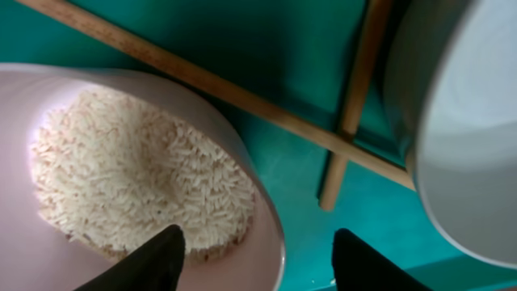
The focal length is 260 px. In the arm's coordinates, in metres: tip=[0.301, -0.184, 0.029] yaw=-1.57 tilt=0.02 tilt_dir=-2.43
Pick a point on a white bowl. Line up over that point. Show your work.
White bowl: pixel (47, 263)
Where the gripper would land: (256, 223)
Error right in the image ≈ -0.093 m
Error up in the image ≈ -0.027 m
Image right, in the arm's axes = (cos(yaw), sin(yaw)) = (cos(-1.57), sin(-1.57)) = (0.001, -1.000)
Image up, in the arm's axes = (-sin(yaw), cos(yaw)) = (1.000, 0.001)
Move = error right * image right + error up * image up = -0.093 * (0.001, -1.000) + (-0.027) * (1.000, 0.001) = (-0.027, 0.093) m
Target = tip + move = (0.301, -0.184) + (-0.027, 0.093) = (0.274, -0.091) m
Length of the move = sqrt((-0.027)^2 + 0.093^2) = 0.097 m
Already lined up (within 0.02 m)? 0.097 >= 0.02, so no
